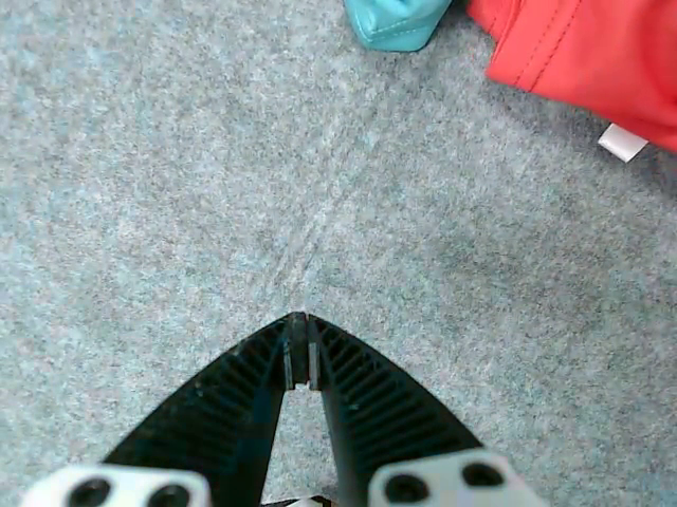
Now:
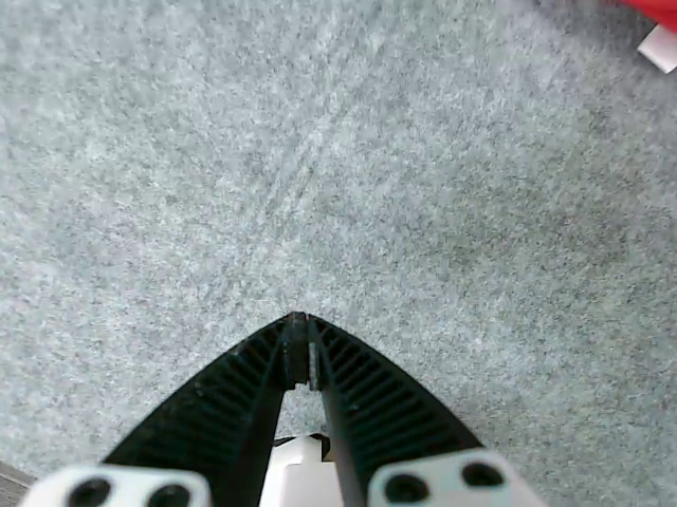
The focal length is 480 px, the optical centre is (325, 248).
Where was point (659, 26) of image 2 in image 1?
[613, 125]
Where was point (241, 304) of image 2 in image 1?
hidden
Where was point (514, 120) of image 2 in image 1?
[494, 204]
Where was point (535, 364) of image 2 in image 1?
[526, 428]
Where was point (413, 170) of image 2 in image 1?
[406, 246]
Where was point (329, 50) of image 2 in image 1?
[332, 145]
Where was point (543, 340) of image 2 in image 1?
[531, 404]
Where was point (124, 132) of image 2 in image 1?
[152, 212]
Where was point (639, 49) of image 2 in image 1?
[599, 142]
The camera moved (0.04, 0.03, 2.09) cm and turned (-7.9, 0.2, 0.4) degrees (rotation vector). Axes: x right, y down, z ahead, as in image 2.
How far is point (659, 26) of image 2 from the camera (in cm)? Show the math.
In image 1: (613, 125)
Lens distortion: small
With the camera's turn undone = (613, 125) rotated by (7.9, -0.2, -0.4) degrees = (623, 50)
Parallax in x = 623 - 659 = -36 px
Pixels from centre = 623 - 325 = 298 px
Depth = (focal length * move right - pixels from centre * move ahead) / parallax = (480 * 0.04 - 298 * 2.09) / (-36) = (19.2 - 622.82) / (-36) = -603.62 / (-36) = 16.8 cm
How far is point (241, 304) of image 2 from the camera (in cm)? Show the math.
In image 1: hidden, so can't triangulate
Estimated depth ~ 19.9 cm
